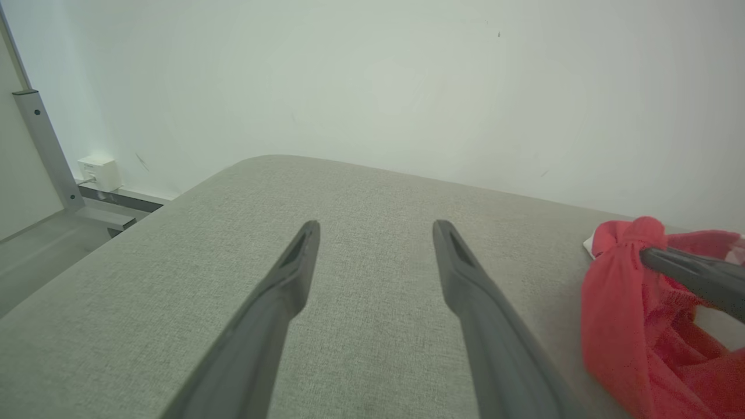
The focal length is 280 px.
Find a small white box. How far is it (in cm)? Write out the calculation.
Location: (96, 166)
Endpoints: (94, 156), (106, 191)
Size in pixels = √((106 - 94)² + (191 - 156)²) = 37 px
True size ≈ 10.1 cm
Distance = focal length × true size / size in pixels = 280 × 10.1 / 37 = 76.4 cm
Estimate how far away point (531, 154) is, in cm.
61.5
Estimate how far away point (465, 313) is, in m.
0.083
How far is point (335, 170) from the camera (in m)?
0.473
